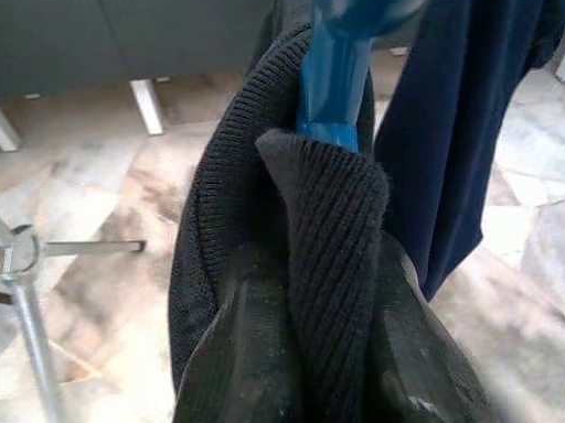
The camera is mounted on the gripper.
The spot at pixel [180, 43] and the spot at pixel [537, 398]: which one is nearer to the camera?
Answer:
The spot at pixel [537, 398]
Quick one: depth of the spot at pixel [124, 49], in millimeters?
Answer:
881mm
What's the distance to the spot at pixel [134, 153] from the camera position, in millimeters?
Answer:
1102mm
